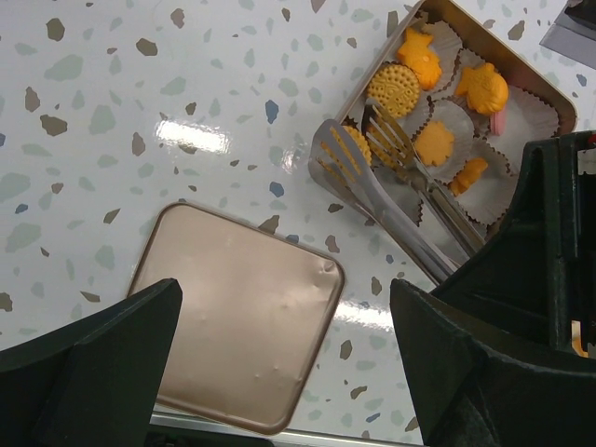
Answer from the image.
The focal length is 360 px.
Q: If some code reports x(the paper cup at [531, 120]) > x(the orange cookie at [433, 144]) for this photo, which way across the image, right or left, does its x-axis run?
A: Right
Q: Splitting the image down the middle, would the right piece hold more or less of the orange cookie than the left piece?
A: More
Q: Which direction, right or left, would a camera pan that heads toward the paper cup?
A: Right
